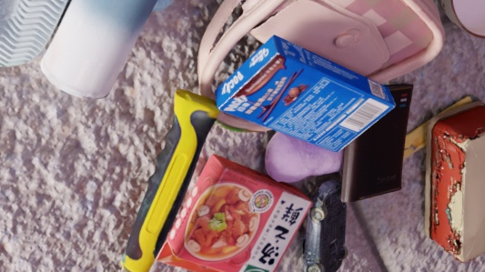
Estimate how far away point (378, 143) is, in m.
0.880
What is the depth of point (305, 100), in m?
0.765
